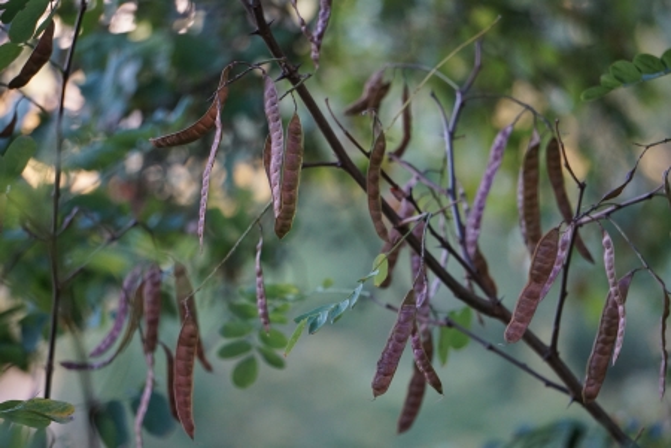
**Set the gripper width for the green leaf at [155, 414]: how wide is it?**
24 mm.

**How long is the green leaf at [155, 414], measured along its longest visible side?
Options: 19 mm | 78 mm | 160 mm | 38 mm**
38 mm

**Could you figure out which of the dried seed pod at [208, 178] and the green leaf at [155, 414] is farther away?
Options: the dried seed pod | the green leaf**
the green leaf

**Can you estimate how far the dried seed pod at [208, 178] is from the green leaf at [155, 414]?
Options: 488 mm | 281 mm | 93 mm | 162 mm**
281 mm

